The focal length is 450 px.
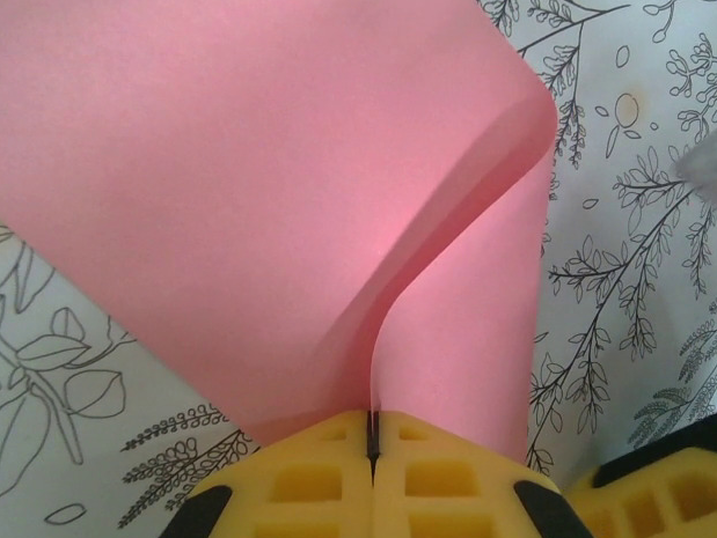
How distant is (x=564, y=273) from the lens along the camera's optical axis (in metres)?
0.115

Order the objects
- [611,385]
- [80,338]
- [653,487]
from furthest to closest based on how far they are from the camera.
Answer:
[611,385]
[653,487]
[80,338]

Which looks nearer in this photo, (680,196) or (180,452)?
(180,452)

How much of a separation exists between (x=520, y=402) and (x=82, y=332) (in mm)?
96

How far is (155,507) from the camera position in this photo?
0.081 metres

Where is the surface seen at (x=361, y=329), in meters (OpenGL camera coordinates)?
(0.001, -0.012, -0.092)

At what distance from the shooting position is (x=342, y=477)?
66mm

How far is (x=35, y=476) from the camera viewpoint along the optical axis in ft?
0.241

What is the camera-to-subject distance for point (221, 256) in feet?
0.265

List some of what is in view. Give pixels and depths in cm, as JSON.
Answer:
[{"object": "pink sheet", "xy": [222, 198], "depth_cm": 8.0}, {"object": "flower-printed counter", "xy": [638, 256], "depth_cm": 12.5}]

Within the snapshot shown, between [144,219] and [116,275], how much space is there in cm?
1.0

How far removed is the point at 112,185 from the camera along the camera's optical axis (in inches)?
2.89

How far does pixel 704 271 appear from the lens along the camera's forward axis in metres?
0.137

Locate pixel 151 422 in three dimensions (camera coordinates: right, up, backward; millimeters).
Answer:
(-37, -27, -80)

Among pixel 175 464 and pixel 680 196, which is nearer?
pixel 175 464

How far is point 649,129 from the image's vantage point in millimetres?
123

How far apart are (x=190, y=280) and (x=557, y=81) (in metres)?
0.096
